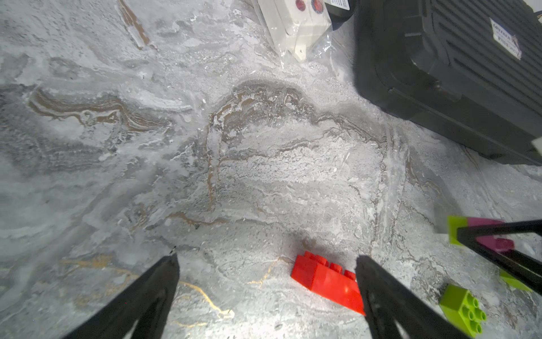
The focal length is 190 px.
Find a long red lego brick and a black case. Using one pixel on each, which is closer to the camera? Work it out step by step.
Long red lego brick: at (320, 276), depth ~ 14.5 cm
Black case: at (437, 73), depth ~ 18.9 cm
Comparison: 14.5 < 18.9
Closer to the camera: long red lego brick
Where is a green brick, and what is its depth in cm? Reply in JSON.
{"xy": [458, 304], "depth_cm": 21.2}
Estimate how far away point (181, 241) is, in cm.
14.4
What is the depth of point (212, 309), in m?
0.14
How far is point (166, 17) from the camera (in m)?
0.18
